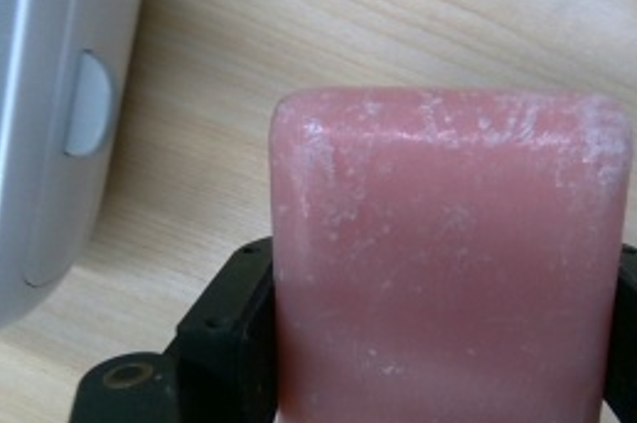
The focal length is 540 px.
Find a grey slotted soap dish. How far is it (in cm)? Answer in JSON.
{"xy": [3, 25], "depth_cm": 10.5}
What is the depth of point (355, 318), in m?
0.08
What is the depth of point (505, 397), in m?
0.08
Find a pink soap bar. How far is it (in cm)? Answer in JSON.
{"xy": [451, 190], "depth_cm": 7.1}
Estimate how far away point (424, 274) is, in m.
0.07
